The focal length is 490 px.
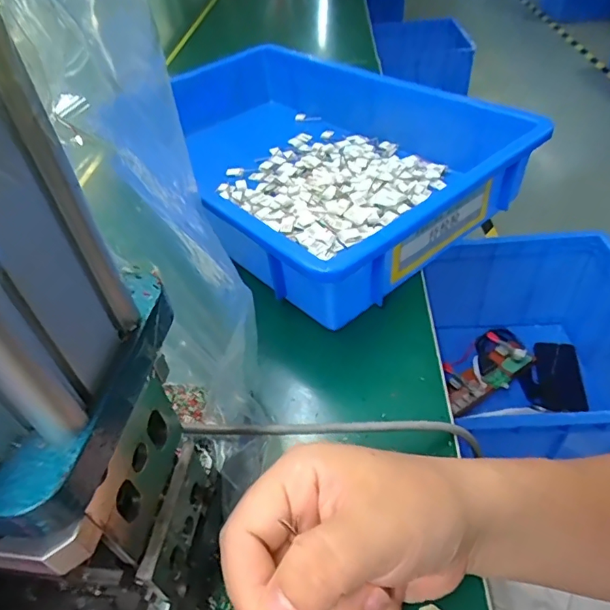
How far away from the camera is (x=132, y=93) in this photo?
0.403 m

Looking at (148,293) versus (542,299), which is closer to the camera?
(148,293)

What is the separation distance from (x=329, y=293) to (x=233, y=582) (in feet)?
0.645

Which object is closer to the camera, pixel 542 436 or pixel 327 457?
pixel 327 457

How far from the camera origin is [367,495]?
0.191m

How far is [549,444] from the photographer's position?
0.671m

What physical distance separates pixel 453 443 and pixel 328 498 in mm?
136

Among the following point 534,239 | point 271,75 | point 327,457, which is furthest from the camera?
point 534,239

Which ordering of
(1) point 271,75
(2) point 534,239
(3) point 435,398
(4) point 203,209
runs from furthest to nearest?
(2) point 534,239
(1) point 271,75
(4) point 203,209
(3) point 435,398

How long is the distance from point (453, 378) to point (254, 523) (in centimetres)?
77.6

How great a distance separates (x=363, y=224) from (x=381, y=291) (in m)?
0.102

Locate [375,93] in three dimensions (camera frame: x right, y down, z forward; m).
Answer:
(0.079, -0.238, 0.548)

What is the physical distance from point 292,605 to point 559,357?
99.2cm

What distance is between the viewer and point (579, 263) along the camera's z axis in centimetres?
93.0

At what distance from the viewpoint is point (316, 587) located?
0.529ft

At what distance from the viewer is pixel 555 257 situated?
0.926 metres

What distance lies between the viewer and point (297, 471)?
20.7 centimetres

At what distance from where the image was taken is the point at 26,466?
0.418 ft

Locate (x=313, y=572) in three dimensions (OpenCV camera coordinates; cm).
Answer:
(0.3, 9.0, 16.2)

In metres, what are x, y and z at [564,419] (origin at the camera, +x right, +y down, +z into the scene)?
(0.343, 0.151, 0.642)

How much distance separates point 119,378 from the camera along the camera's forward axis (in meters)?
0.151

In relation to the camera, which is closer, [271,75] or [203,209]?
[203,209]

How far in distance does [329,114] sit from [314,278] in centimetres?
37.3
